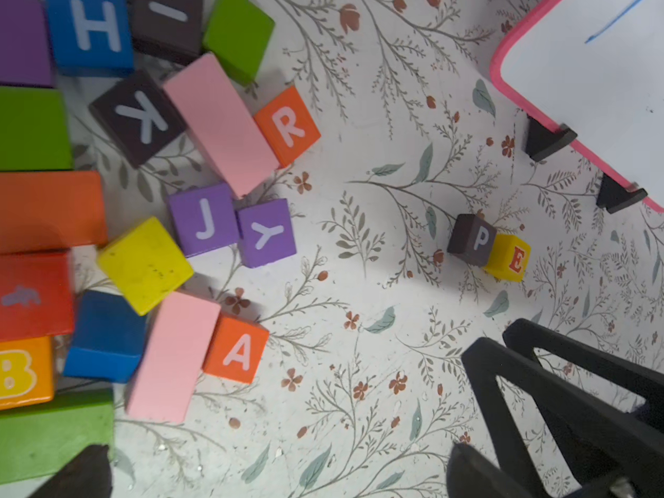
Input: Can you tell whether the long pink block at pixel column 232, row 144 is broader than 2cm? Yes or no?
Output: yes
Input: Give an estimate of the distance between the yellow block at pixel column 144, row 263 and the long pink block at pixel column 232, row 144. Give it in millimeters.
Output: Roughly 69mm.
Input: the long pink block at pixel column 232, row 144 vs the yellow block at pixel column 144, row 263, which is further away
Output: The long pink block is deeper.
